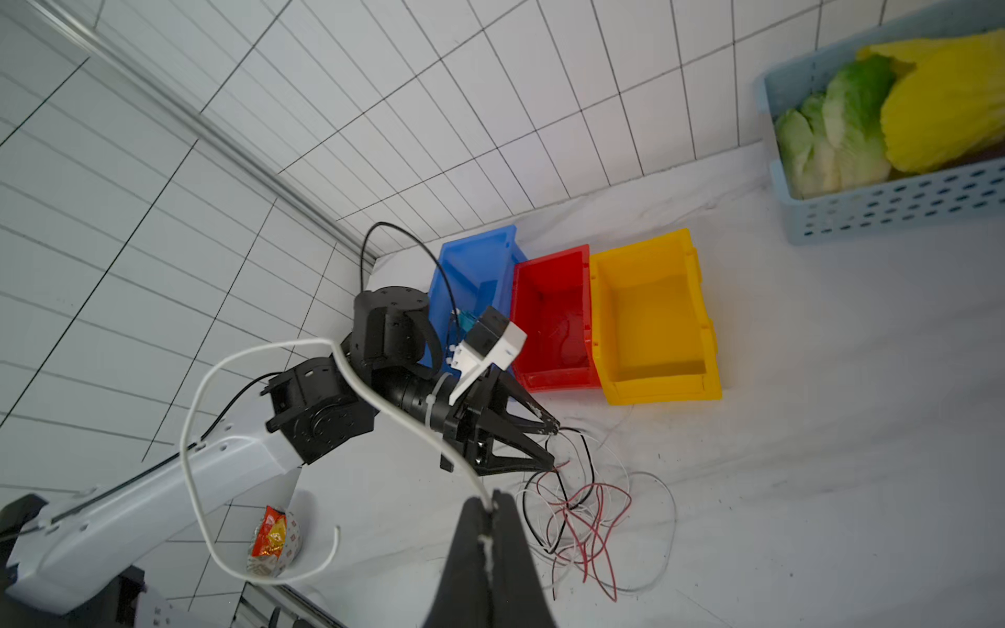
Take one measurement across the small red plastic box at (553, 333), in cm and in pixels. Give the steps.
True size ≈ 18.3 cm
Edge pixels: (547, 256), (558, 389)
Apparent size = √((558 − 547)² + (389 − 256)²) = 133 px
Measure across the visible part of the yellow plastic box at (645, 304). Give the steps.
True size ≈ 18.1 cm
Edge pixels: (632, 245), (666, 401)
Apparent size = √((666 − 632)² + (401 − 245)²) = 160 px
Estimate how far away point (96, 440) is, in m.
0.567
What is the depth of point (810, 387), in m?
0.353
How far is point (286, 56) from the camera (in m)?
0.564
